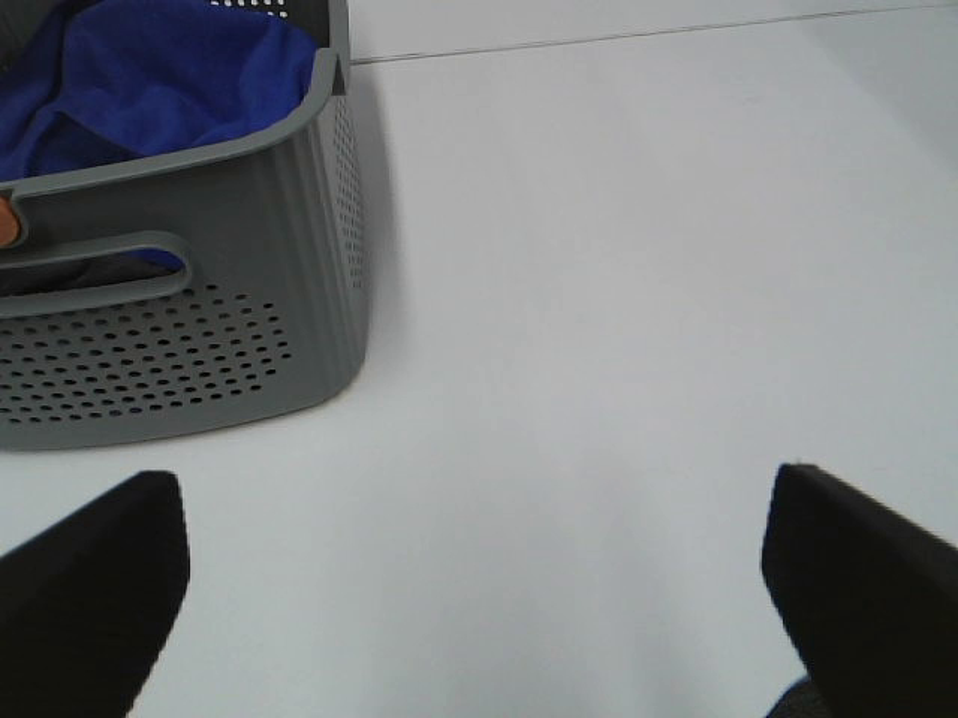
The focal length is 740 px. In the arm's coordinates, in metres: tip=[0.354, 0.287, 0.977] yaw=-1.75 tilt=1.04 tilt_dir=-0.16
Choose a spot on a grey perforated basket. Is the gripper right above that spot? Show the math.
Grey perforated basket: at (181, 344)
Spot straight below the gripper: below the picture
Offset right in the picture ≈ -0.144 m
Offset up in the picture ≈ 0.168 m
Picture right, in the arm's axes = (cos(yaw), sin(yaw)) = (cos(-1.75), sin(-1.75)) = (-0.178, -0.984)
Picture up, in the arm's axes = (-sin(yaw), cos(yaw)) = (0.984, -0.178)
Move = offset right × picture right + offset up × picture up = -0.144 × (-0.178, -0.984) + 0.168 × (0.984, -0.178) = (0.191, 0.112) m
Goal = tip + move = (0.354, 0.287) + (0.191, 0.112) = (0.545, 0.399) m
Length of the move = √(0.191² + 0.112²) = 0.221 m
Lined up (within 0.02 m)? 0.221 ≥ 0.02, so no
